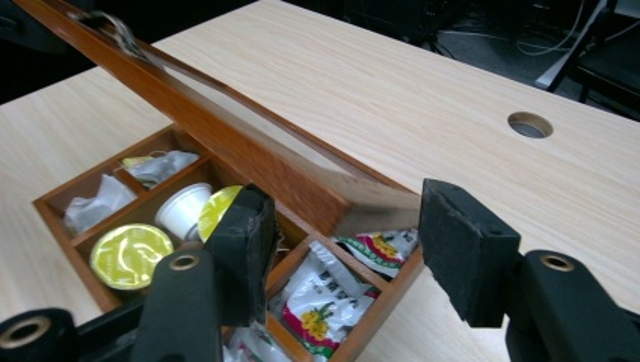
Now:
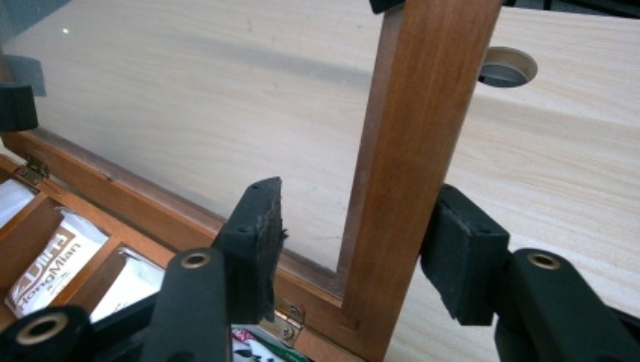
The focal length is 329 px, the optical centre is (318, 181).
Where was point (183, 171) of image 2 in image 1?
[316, 136]
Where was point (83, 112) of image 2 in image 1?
[244, 87]
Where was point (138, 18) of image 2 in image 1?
[280, 35]
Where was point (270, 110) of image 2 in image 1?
[375, 115]
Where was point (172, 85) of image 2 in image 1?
[307, 84]
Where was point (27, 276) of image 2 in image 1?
hidden
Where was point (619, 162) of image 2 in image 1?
[589, 191]
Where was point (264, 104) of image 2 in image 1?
[371, 111]
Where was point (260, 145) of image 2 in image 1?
[367, 133]
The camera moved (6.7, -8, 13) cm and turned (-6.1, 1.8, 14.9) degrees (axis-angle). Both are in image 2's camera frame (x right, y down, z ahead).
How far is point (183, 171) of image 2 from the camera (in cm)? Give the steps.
Same point in image 1: (316, 136)
Lens distortion: small
Without the rotation = (316, 136) rotated by (6.1, -1.8, -14.9) degrees = (289, 103)
Parallax in x = 289 - 183 = 106 px
Pixels from centre = 289 - 318 = -29 px
Depth = (focal length * move right - pixels from centre * move ahead) / parallax = (329 * 6.7 - (-29) * 13) / 106 = (2204.3 - (-377)) / 106 = 2581.3 / 106 = 24.4 cm
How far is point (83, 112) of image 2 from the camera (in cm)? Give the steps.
Same point in image 1: (244, 87)
Lens distortion: small
Without the rotation = (244, 87) rotated by (6.1, -1.8, -14.9) degrees = (203, 72)
Parallax in x = 203 - 83 = 120 px
Pixels from centre = 203 - 318 = -115 px
Depth = (focal length * move right - pixels from centre * move ahead) / parallax = (329 * 6.7 - (-115) * 13) / 120 = (2204.3 - (-1495)) / 120 = 3699.3 / 120 = 30.8 cm
